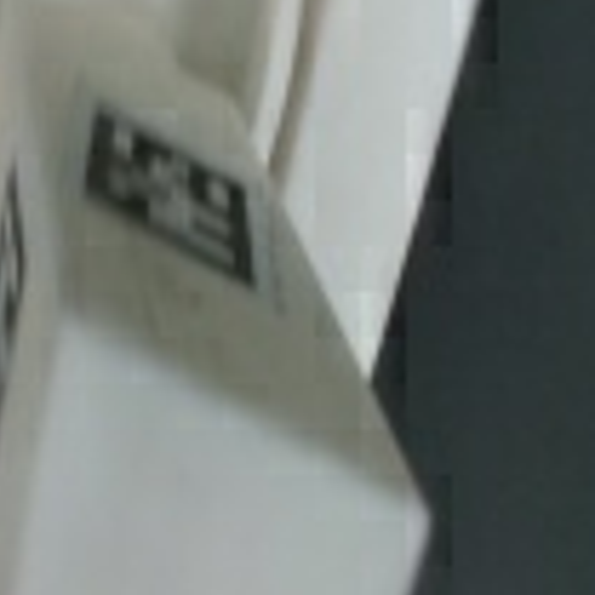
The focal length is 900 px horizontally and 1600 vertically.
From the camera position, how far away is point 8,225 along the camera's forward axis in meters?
0.109

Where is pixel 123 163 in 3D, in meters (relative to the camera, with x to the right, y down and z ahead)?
(-0.020, -0.009, 0.102)

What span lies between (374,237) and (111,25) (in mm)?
45

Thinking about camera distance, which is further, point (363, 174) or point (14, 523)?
point (363, 174)

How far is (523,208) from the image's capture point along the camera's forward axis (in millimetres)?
177

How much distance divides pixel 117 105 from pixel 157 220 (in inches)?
0.86

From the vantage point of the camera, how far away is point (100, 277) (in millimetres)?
82

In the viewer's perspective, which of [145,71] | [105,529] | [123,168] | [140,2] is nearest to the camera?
[105,529]

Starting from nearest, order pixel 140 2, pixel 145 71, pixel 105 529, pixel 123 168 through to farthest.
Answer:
pixel 105 529 < pixel 123 168 < pixel 145 71 < pixel 140 2

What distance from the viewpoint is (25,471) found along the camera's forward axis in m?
0.079

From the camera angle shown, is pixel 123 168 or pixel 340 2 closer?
pixel 123 168

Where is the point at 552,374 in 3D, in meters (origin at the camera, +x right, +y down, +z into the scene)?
(0.050, 0.009, 0.185)

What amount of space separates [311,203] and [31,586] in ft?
0.231

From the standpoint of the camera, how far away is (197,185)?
0.108 m

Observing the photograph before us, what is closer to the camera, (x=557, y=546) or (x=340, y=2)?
(x=340, y=2)

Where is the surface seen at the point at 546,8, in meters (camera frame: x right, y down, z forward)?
(0.044, -0.029, 0.170)

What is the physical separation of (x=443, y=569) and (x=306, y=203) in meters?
0.071

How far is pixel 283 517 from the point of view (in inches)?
3.17

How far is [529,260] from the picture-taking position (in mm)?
179

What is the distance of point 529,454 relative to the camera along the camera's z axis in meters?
0.189

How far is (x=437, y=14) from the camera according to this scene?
136 mm

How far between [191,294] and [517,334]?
109 millimetres

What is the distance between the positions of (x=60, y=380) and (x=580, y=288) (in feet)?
0.427
